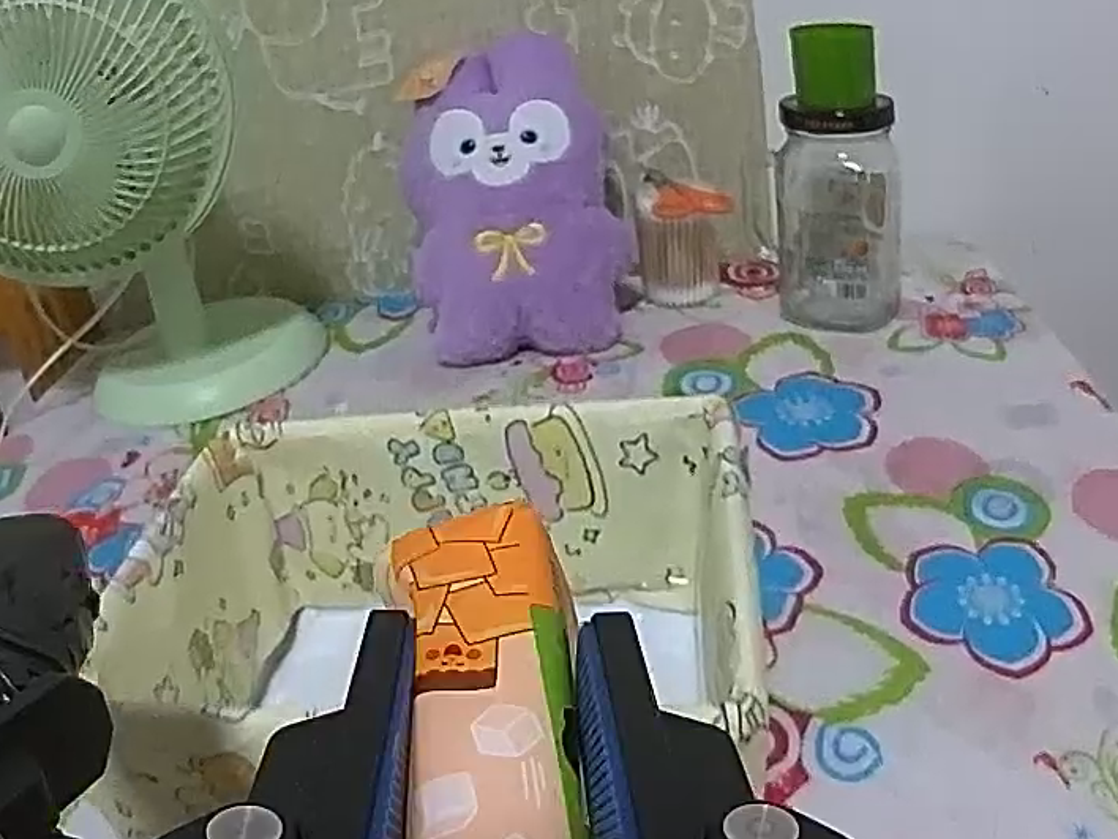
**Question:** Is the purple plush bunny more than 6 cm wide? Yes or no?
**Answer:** Yes.

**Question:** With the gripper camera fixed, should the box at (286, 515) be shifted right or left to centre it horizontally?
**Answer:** right

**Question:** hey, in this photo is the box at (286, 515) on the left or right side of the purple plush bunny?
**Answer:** left

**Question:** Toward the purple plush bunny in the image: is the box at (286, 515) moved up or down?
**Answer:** up

